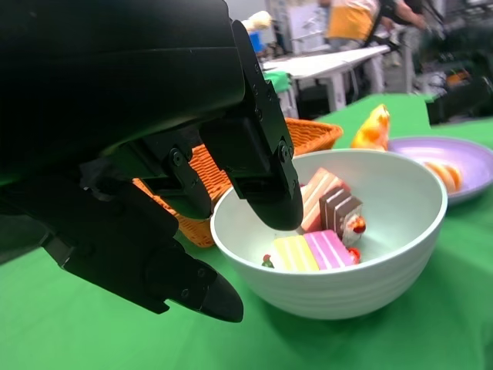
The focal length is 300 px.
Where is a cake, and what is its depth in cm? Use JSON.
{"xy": [341, 208], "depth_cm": 28.5}
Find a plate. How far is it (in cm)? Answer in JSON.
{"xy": [471, 157], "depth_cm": 41.2}
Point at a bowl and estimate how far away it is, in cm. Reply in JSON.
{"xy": [403, 196], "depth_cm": 29.4}
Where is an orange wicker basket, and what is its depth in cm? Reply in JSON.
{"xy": [306, 134], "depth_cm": 49.9}
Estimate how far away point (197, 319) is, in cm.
30.6
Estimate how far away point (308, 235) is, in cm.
31.2
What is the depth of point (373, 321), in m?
0.256
